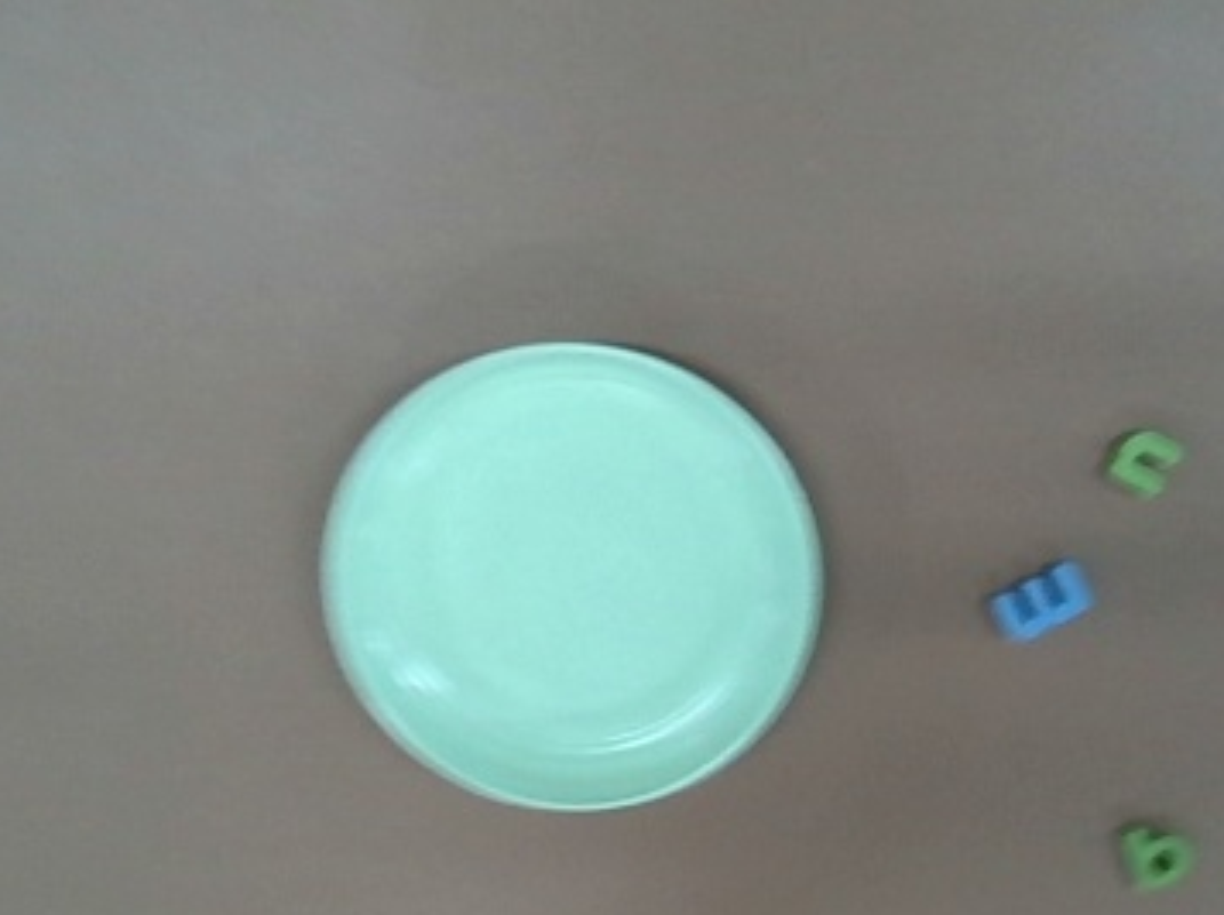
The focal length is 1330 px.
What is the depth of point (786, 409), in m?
0.554
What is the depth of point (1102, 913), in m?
0.624
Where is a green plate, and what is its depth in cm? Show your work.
Location: (570, 546)
Edges: (324, 577), (817, 577)
Span in pixels = 817 − 324 = 493 px
True span ≈ 20.2 cm
Distance from the camera = focal length × true span / span in pixels = 1330 × 20.2 / 493 = 54.5 cm
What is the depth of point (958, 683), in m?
0.590
